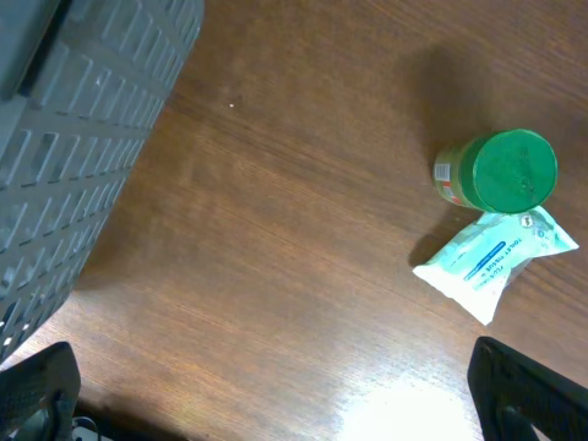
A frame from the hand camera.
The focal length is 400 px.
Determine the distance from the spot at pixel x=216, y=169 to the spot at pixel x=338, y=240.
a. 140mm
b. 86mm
a.
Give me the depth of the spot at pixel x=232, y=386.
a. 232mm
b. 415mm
b.
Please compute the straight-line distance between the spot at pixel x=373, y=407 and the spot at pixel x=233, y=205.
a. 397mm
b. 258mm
b.
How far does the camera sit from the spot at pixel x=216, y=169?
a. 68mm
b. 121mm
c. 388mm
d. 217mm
c.
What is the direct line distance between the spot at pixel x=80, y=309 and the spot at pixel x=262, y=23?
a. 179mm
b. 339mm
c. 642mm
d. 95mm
b.
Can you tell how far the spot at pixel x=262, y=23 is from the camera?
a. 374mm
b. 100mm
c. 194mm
a.
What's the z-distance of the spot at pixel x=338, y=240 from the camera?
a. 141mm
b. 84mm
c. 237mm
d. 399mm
d.
